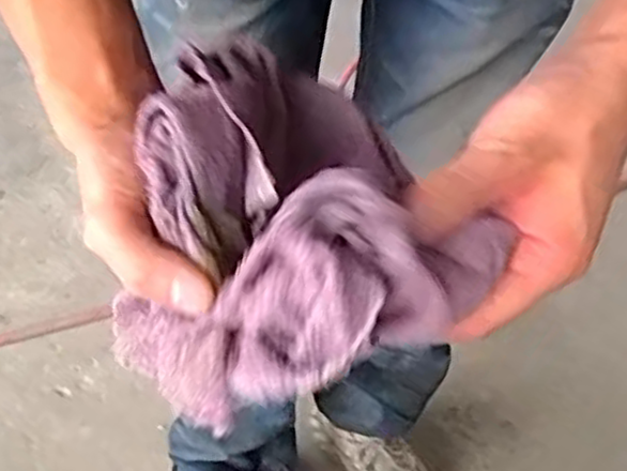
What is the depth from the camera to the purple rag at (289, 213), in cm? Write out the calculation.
Edges: (140, 107), (440, 342)
Actual span across the line of sight ≈ 14.5 cm
Apparent span = √((440 − 140)² + (342 − 107)²) = 381 px
Focal length ≈ 780 px
Depth = focal length × actual span / apparent span = 780 × 14.5 / 381 = 29.7 cm
